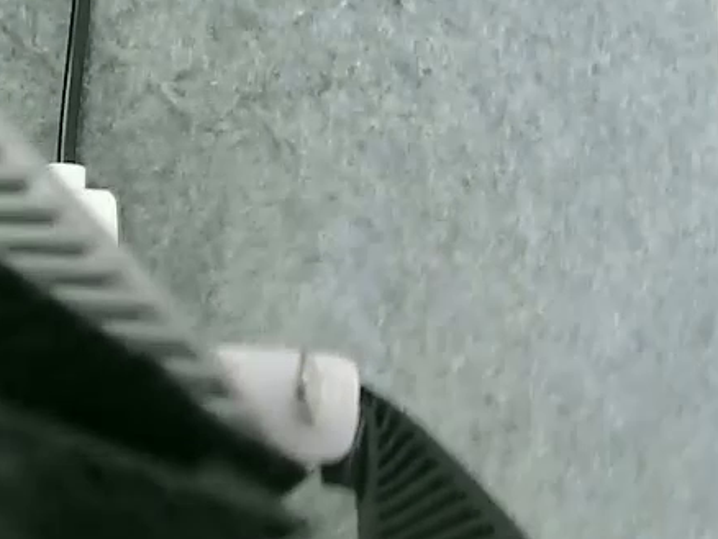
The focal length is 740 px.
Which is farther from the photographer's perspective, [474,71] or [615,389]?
[615,389]

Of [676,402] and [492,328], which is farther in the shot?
[676,402]

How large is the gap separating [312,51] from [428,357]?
13.2cm

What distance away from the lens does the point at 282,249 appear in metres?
0.273

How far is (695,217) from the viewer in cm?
40.5

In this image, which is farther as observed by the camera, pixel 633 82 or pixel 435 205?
pixel 633 82

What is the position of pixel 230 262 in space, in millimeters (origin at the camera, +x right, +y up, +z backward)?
(-46, 2, -262)

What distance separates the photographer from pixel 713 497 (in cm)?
41.8

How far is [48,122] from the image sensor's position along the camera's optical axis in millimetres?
228

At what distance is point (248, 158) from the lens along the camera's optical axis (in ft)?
0.868

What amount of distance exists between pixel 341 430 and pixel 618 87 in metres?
0.312

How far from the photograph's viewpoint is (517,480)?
0.339 metres

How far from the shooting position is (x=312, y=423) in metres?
0.107

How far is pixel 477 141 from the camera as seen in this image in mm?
322

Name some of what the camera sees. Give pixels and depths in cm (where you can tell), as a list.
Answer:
- white plug [281,380]: 10.6 cm
- grey carpet [476,126]: 32.1 cm
- black cable [84,28]

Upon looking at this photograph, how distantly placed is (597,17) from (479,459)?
0.215m

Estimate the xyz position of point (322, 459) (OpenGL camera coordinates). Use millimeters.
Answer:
(-5, -28, -108)

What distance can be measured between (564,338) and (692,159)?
130 millimetres
